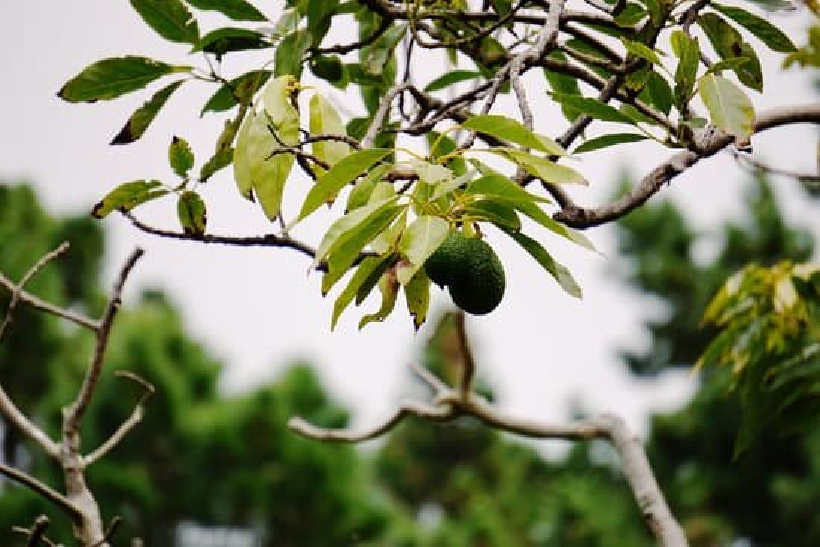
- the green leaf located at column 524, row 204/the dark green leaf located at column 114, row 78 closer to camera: The green leaf
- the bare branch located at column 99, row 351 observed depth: 1.90m
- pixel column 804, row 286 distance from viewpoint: 2.17m
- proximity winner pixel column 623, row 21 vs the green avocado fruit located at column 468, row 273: The green avocado fruit located at column 468, row 273
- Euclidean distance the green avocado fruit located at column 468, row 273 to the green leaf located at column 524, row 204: 0.14m
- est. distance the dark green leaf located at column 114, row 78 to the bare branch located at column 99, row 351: 0.38m
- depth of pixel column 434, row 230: 1.33m
